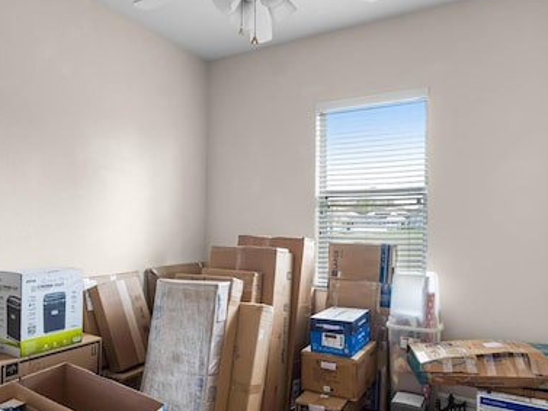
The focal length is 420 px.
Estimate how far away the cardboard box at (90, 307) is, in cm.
286.7
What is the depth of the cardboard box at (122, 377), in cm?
287.3
